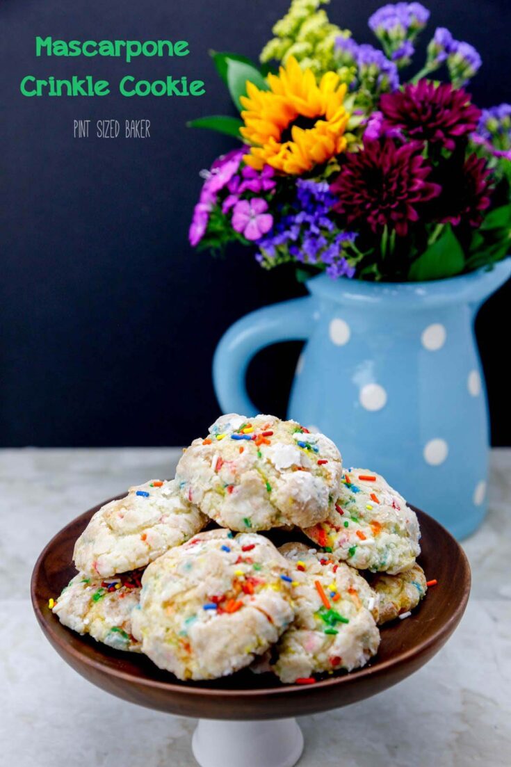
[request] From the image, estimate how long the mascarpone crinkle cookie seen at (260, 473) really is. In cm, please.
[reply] Roughly 7.7 centimeters.
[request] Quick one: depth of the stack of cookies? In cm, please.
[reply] Roughly 62.3 centimeters.
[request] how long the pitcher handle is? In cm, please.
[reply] Roughly 8.8 centimeters.
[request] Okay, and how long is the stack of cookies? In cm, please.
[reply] Roughly 17.5 centimeters.
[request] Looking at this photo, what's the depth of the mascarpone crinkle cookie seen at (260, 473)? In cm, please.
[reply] Roughly 65.3 centimeters.
